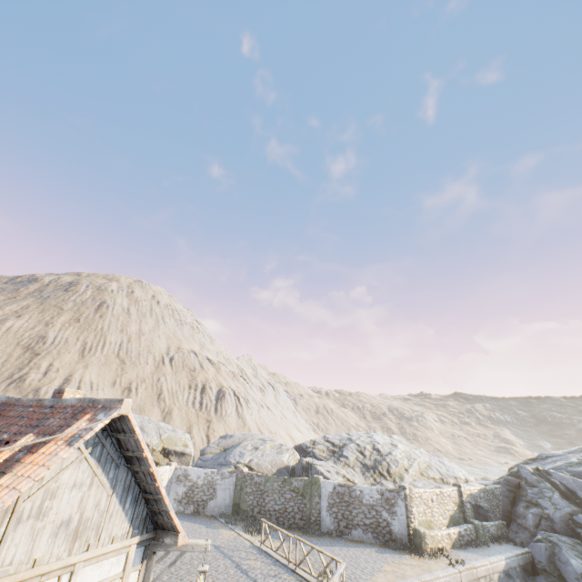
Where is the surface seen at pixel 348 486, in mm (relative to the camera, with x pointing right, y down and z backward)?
(3959, 13437, -19953)

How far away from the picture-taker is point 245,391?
64125 millimetres

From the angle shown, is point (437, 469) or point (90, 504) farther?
point (437, 469)

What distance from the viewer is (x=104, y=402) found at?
6582 millimetres

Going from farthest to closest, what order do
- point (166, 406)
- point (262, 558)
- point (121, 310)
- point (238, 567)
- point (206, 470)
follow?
point (121, 310), point (166, 406), point (206, 470), point (262, 558), point (238, 567)

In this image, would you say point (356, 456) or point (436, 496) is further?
point (356, 456)

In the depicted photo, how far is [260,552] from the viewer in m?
15.6

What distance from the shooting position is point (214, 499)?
22.6 metres

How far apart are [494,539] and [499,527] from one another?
6.42 ft

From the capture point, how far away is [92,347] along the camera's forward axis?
54000mm

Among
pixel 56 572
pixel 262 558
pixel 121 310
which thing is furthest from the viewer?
pixel 121 310

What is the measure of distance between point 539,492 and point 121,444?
88.4 feet

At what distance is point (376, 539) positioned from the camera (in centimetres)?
1819

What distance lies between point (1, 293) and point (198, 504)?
75.1 m

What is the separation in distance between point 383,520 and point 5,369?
53723 millimetres

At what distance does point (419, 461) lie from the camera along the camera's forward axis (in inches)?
1154

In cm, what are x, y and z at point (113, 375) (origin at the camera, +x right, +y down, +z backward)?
(-3080, 1457, -5041)

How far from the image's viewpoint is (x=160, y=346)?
66.1m

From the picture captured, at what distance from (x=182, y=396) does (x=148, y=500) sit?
49541 mm

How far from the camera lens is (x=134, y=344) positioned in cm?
6097

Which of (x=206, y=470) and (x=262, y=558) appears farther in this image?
(x=206, y=470)

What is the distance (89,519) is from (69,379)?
48.8 metres

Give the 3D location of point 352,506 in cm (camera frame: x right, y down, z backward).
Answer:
(409, 1433, -1939)
